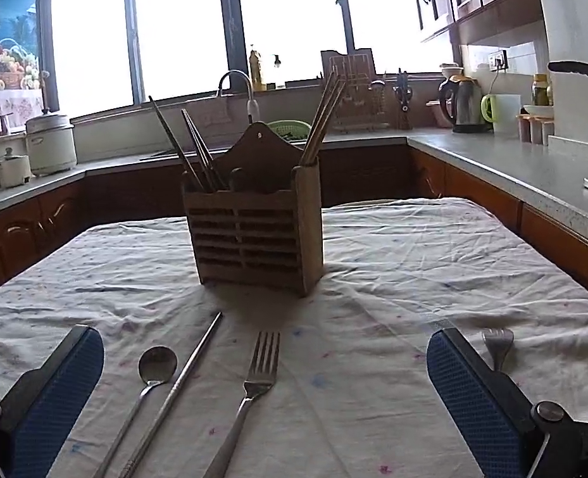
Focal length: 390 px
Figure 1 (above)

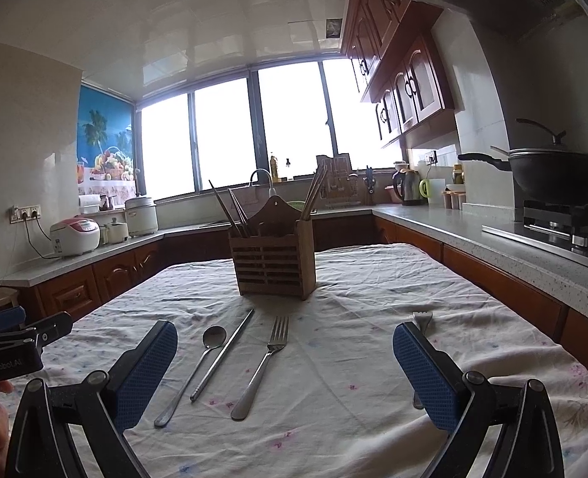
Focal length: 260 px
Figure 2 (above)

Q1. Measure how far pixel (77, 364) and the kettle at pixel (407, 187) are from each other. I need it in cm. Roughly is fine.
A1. 177

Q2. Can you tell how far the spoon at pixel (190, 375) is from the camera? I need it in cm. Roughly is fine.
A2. 25

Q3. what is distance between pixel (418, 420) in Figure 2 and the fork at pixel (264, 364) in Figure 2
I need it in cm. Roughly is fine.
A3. 18

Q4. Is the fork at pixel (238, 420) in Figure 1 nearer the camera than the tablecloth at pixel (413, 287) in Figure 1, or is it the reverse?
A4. fork

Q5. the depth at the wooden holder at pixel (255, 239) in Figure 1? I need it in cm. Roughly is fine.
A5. 43

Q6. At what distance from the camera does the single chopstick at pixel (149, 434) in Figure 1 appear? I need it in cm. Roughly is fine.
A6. 23

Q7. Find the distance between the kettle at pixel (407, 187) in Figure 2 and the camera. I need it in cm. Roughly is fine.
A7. 157

